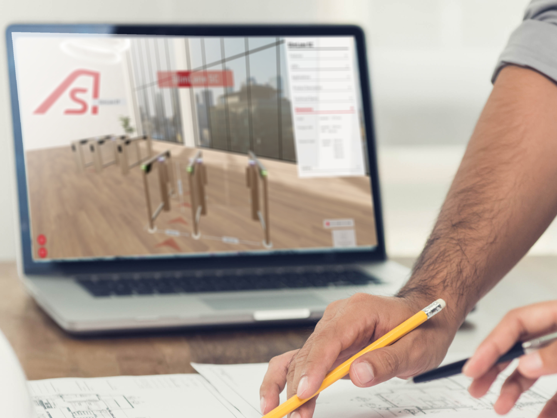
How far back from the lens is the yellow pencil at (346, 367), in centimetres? approximately 96.9 centimetres
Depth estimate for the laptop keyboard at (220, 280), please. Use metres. approximately 1.354 metres
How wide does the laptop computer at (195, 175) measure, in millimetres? approximately 356 millimetres
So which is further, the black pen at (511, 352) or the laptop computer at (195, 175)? the laptop computer
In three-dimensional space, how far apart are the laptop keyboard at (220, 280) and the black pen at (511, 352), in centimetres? approximately 53.8 centimetres
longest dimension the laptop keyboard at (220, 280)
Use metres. approximately 0.286 metres
